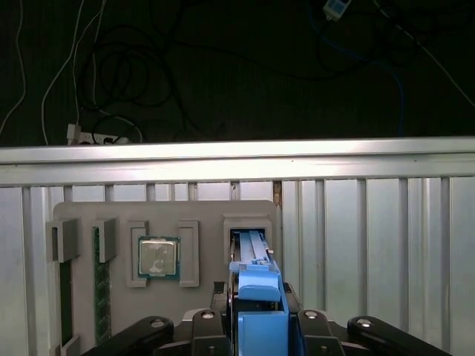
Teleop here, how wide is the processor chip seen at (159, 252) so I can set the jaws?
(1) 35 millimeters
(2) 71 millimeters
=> (1)
